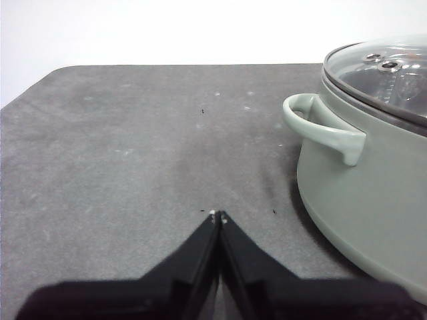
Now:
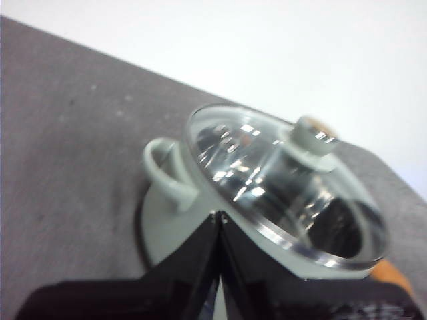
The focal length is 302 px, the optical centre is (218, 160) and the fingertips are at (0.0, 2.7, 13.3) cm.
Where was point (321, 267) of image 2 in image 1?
out of view
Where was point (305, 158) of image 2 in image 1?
out of view
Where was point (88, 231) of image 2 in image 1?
[249, 217]
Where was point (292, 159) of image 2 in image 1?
out of view
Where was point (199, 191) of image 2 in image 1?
[367, 133]
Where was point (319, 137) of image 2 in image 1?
out of view
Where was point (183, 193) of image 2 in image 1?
[345, 139]
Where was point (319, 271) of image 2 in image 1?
out of view
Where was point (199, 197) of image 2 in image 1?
[369, 139]
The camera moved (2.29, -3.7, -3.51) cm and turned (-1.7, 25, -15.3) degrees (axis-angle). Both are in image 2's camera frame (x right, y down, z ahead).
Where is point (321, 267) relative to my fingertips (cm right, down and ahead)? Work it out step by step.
Match in image 1: out of view, so can't triangulate
Estimated depth ≈ 23.0 cm
Right of the camera = (x - centre x) × depth / focal length = (321 - 218) × 23.0 / 302 = 7.8 cm
Down from the camera = (y - centre y) × depth / focal length = (267 - 160) × 23.0 / 302 = 8.1 cm
Offset = (right, down, depth) - fingertips = (7.8, 8.1, 23.0) - (0.0, 2.7, 13.3) = (7.8, 5.4, 9.7) cm
Is that point where the fingertips would close? no
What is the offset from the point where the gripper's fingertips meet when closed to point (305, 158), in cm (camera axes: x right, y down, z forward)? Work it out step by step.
Match in image 1: out of view, so can't triangulate
Estimated depth ≈ 28.2 cm
Right of the camera = (x - centre x) × depth / focal length = (305 - 218) × 28.2 / 302 = 8.1 cm
Down from the camera = (y - centre y) × depth / focal length = (158 - 160) × 28.2 / 302 = -0.2 cm
Offset = (right, down, depth) - fingertips = (8.1, -0.2, 28.2) - (0.0, 2.7, 13.3) = (8.1, -2.9, 14.9) cm
Is that point where the fingertips would close? no
